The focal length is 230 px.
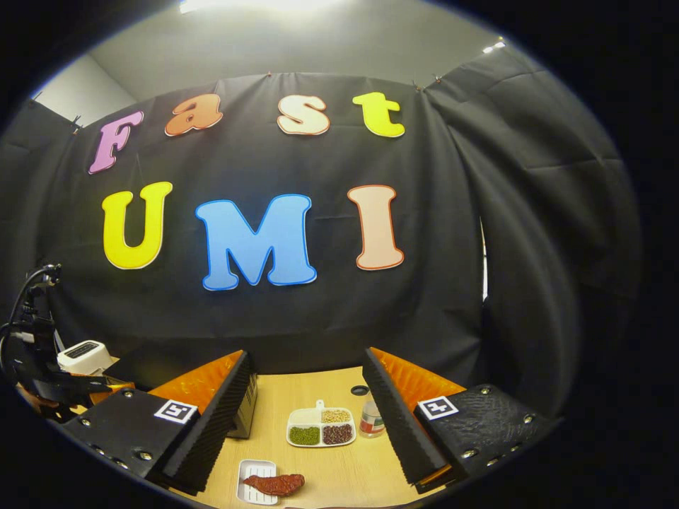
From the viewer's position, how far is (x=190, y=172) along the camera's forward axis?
56.1 centimetres

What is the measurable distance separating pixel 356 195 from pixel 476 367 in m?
0.889

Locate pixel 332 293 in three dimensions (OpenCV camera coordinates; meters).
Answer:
(-0.019, 0.133, 0.684)

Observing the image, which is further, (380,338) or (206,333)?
(380,338)

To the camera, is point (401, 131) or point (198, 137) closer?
point (198, 137)

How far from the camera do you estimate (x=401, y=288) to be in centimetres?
74.2

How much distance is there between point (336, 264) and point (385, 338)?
1.120 feet

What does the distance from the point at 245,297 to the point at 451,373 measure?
2.756 feet

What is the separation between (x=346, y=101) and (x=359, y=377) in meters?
1.132

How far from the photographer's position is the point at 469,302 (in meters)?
0.752

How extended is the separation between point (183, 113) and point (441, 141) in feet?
3.367

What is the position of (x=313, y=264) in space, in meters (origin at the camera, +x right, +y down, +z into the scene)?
(-0.076, 0.032, 0.672)

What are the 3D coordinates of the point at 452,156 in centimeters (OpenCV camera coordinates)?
(47.6, -44.3, 76.1)

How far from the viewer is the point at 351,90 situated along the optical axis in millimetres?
733

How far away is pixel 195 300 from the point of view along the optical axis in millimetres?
569

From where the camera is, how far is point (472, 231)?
75.4 cm

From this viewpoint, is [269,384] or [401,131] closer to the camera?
[269,384]

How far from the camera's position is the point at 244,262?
617 millimetres

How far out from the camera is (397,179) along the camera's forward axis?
2.467 ft

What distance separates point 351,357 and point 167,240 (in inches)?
28.97

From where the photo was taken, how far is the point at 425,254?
0.767m
